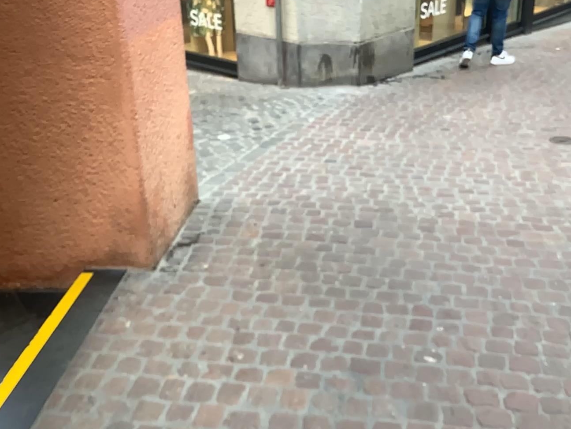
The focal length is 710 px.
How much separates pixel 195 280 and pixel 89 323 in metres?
0.52

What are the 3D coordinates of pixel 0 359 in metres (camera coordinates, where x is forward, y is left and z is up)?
(2.77, 1.08, -0.55)

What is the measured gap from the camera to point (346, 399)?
2.36 m

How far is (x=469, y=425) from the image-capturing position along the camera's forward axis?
7.29 ft

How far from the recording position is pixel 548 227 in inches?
144

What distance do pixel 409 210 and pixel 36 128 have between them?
1959mm

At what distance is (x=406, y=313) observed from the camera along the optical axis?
112 inches

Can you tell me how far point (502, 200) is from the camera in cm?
400

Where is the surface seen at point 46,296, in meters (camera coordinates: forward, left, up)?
(3.22, 1.06, -0.36)

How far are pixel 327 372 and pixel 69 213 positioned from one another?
1399 mm

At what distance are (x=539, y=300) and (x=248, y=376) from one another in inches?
50.4

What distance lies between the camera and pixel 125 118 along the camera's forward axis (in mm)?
2964

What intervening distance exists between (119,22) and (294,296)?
1.31 meters

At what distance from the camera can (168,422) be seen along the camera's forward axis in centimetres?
226

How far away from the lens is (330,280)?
3.12 metres

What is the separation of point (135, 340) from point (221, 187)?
168cm

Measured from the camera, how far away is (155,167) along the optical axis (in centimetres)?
330

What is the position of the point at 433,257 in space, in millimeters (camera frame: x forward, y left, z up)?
(3332, -690, -198)
